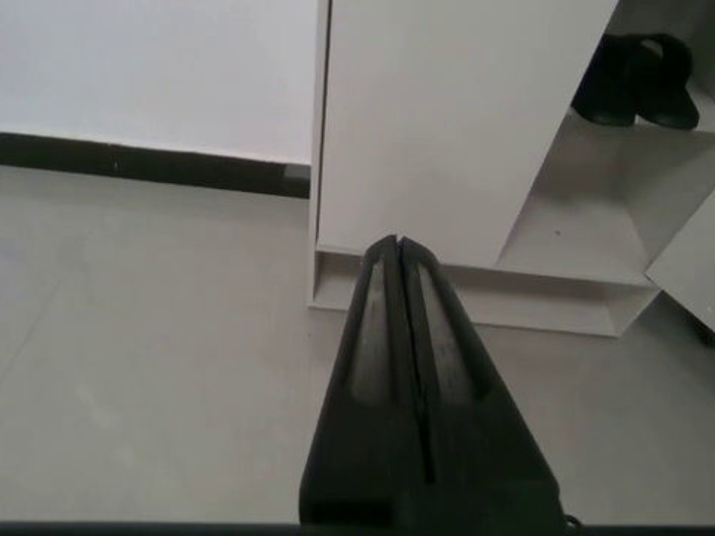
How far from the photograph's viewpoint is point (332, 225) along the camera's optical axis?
519 mm

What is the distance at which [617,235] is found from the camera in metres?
0.629

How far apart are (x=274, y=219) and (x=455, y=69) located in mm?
413

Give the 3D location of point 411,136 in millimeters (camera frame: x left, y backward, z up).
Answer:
(-48, -438, 117)

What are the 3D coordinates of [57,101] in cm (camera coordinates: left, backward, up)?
(41.9, -68.3, 23.2)

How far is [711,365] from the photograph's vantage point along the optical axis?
0.664 m

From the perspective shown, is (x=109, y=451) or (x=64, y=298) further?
(x=64, y=298)

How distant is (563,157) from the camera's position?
2.331 feet

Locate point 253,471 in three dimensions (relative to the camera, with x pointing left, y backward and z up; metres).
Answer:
(0.107, -0.504, -0.210)

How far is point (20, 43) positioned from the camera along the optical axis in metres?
0.629

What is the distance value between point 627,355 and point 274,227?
526 millimetres

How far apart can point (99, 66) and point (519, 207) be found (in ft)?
1.849

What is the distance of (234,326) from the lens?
61.5cm

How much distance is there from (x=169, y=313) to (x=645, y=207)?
0.618 m

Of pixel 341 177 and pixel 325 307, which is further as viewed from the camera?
pixel 325 307

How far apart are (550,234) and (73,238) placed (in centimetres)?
64.0

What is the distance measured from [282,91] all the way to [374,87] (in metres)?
0.296

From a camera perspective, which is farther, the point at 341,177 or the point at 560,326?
the point at 560,326

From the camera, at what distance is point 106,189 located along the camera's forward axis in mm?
748

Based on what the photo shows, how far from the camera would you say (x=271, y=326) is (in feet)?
2.040

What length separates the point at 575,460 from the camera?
0.556 meters
